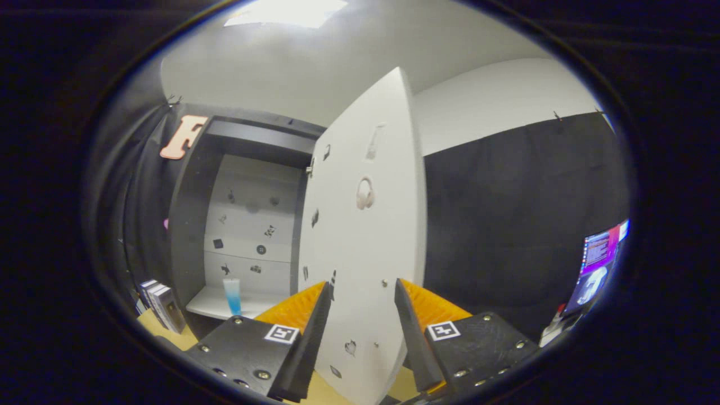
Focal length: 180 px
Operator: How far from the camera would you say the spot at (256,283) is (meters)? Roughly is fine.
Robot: The spot at (256,283) is at a depth of 0.62 m.
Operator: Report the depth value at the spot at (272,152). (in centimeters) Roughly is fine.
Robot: Along the camera's viewing axis, the spot at (272,152) is 62 cm out.
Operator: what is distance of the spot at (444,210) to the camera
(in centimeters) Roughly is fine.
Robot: The depth of the spot at (444,210) is 101 cm.
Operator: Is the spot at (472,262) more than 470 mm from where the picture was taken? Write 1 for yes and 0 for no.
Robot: 1
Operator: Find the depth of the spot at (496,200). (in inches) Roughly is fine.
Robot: The estimated depth of the spot at (496,200) from the camera is 29 in.
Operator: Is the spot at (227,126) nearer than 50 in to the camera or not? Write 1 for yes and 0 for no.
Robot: 1
